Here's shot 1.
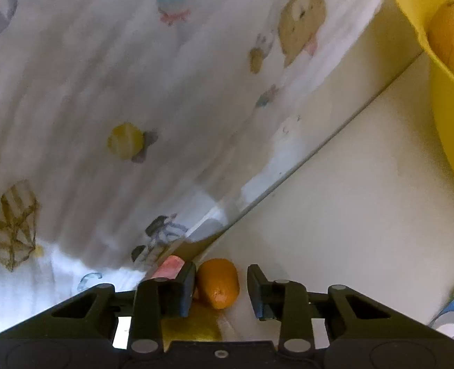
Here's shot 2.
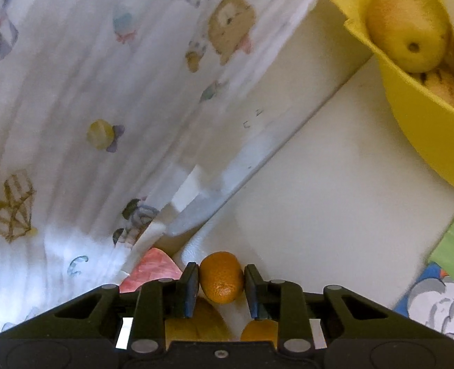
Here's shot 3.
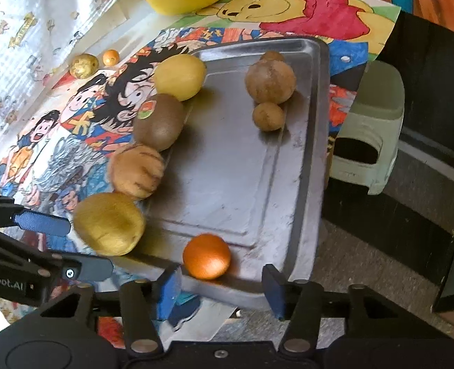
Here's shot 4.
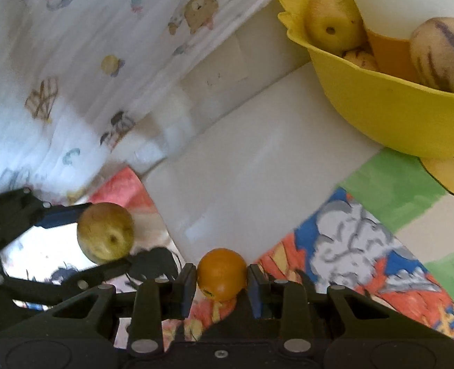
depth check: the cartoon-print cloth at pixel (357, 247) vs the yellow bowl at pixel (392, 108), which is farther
cartoon-print cloth
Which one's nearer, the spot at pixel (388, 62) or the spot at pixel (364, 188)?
spot at pixel (388, 62)
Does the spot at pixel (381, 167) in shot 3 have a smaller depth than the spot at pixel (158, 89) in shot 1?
nope
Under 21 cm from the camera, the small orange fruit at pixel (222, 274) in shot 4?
yep
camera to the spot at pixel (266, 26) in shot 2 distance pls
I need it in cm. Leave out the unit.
11
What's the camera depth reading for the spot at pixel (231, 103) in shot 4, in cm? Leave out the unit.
26
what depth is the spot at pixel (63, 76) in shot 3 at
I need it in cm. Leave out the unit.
44
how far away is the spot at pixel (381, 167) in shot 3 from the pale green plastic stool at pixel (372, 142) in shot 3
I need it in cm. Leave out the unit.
11
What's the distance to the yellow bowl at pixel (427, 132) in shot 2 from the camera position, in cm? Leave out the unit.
10
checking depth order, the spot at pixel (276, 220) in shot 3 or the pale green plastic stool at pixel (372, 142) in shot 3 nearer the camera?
spot at pixel (276, 220) in shot 3
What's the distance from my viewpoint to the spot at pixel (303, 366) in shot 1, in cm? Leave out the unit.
5
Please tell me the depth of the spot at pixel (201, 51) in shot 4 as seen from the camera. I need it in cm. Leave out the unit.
19
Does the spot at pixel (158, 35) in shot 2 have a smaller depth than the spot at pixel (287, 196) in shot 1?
yep
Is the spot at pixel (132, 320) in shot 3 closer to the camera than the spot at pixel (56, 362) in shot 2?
nope
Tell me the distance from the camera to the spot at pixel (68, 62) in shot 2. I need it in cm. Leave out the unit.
8
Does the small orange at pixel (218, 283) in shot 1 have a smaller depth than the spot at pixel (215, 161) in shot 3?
yep
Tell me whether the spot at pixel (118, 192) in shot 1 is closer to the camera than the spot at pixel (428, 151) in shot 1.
yep
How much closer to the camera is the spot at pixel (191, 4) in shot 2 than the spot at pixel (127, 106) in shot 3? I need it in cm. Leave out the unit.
25
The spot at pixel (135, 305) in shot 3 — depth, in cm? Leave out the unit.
7
